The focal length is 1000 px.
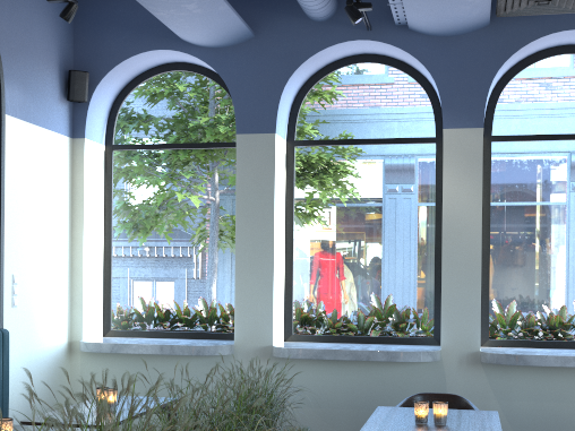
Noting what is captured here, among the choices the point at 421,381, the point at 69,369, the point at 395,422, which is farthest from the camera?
the point at 69,369

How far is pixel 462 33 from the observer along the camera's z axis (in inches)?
306

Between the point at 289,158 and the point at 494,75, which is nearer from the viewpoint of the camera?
the point at 494,75

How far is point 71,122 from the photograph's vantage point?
833 cm

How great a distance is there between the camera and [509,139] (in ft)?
26.8

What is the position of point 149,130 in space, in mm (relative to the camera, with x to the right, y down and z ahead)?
(-1198, -737, 8740)

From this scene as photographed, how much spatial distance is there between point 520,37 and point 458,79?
0.53 metres

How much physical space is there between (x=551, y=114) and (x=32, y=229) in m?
4.15

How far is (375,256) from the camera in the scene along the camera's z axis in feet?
27.3

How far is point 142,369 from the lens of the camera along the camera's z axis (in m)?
8.10

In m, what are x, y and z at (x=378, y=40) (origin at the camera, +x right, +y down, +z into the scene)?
(0.69, -1.35, 7.93)

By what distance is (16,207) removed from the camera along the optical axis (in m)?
7.26

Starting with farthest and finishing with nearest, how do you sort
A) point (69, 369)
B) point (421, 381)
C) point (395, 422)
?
point (69, 369)
point (421, 381)
point (395, 422)

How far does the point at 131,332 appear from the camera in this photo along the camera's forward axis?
340 inches

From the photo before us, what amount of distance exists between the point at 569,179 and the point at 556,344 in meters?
1.30

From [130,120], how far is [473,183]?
3018mm

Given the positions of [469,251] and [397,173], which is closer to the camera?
[469,251]

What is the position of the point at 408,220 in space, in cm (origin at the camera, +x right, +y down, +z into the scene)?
(98, 4, 830)

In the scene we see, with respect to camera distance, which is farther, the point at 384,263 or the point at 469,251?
the point at 384,263

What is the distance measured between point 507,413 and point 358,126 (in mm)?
2605

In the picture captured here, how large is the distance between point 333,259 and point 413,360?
1.30m

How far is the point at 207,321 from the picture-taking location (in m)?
8.54

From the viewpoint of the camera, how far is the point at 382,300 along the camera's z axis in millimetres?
8294
